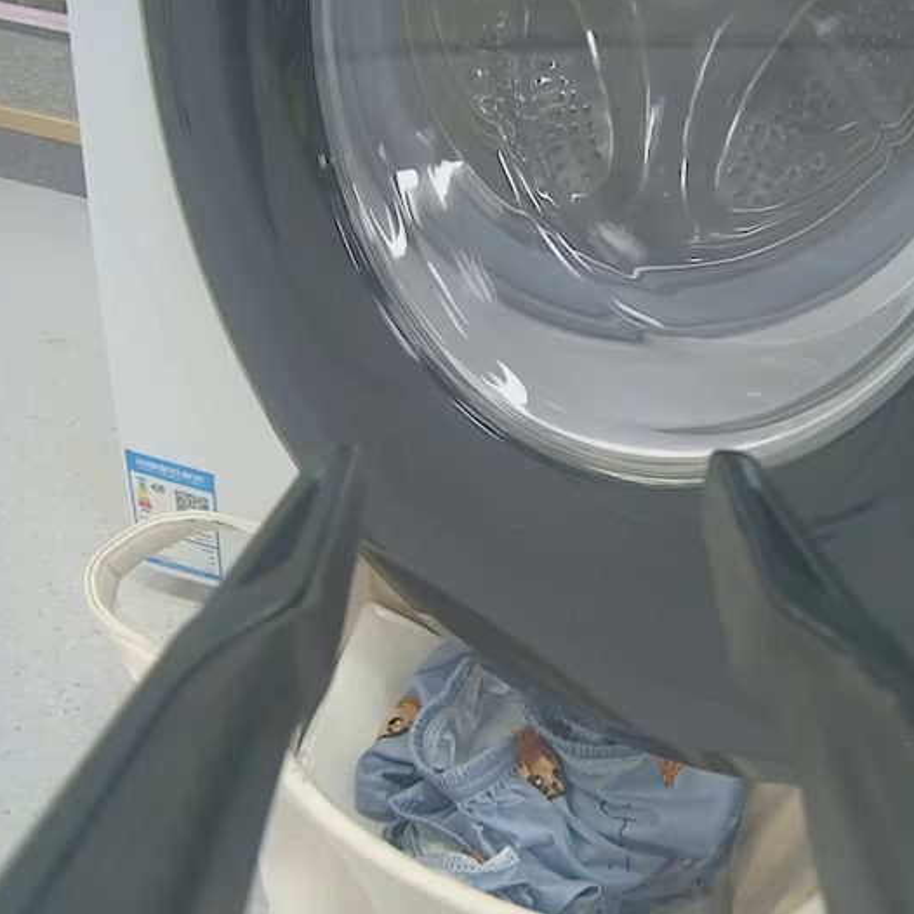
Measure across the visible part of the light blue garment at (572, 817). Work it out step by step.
Real size ≈ 17.5 cm
Edges: (401, 733), (713, 886)
Size in the image = √((713 − 401)² + (886 − 733)²) = 347 px
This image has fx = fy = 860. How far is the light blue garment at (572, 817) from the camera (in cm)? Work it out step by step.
Depth = focal length × real size ÷ size in the image = 860 × 17.5 ÷ 347 = 43.4 cm
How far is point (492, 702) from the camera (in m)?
0.426
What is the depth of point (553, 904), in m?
0.366
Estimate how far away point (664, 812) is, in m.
0.413
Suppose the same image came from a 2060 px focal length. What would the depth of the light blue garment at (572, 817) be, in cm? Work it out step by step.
Depth = focal length × real size ÷ size in the image = 2060 × 17.5 ÷ 347 = 103.9 cm
